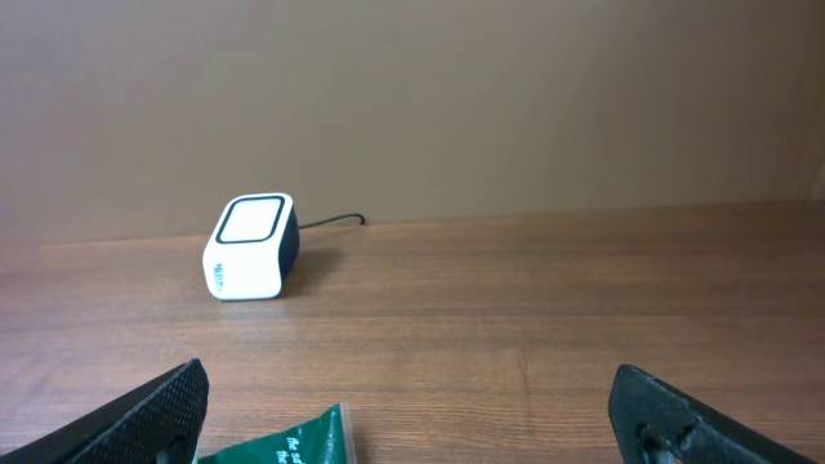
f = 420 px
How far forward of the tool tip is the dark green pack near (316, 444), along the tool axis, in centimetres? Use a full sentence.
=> The forward distance from the fingertips along the gripper's pointing direction to the dark green pack near (316, 444) is 11.8 cm.
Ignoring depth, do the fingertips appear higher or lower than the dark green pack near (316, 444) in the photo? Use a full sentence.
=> The fingertips are higher in the photo.
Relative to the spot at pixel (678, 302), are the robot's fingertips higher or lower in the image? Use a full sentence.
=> In the image, the robot's fingertips appear lower than the spot at pixel (678, 302).
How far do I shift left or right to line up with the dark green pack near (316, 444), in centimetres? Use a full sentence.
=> The left/right gap between the gripper fingers and the dark green pack near (316, 444) measures 6.1 cm left.
